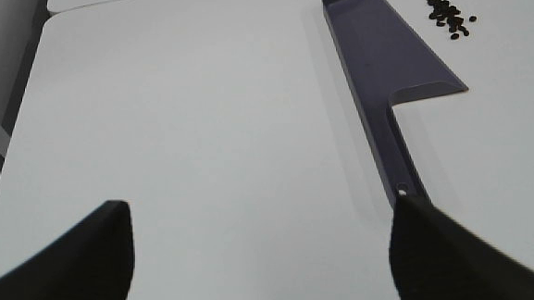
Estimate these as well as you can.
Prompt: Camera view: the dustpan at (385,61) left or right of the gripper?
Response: It's right for the dustpan at (385,61).

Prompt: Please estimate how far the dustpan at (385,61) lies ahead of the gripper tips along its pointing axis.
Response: 16.2 in more.

